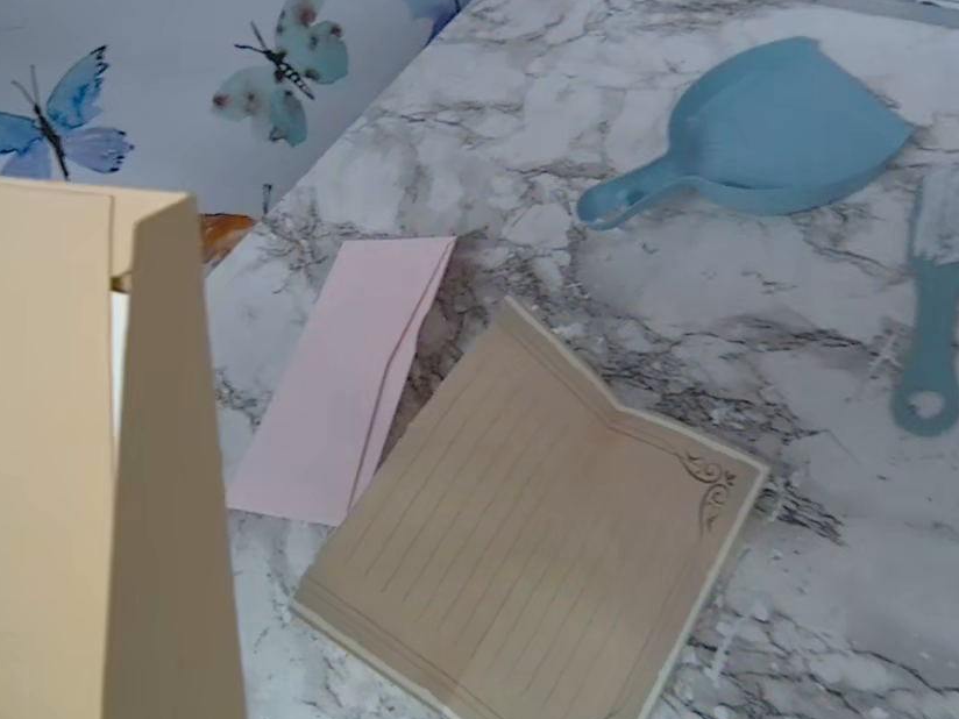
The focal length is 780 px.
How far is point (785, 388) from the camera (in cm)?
42.9
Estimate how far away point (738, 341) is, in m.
0.45
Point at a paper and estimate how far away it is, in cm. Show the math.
Pixel: (517, 568)
Edge pixels: (442, 709), (636, 412)
Size in pixels = sqrt((636 - 442)^2 + (709 - 412)^2) = 355 px
Actual size: about 18.2 cm
Depth = focal length * actual size / size in pixels = 780 * 18.2 / 355 = 40.0 cm
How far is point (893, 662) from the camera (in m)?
0.34
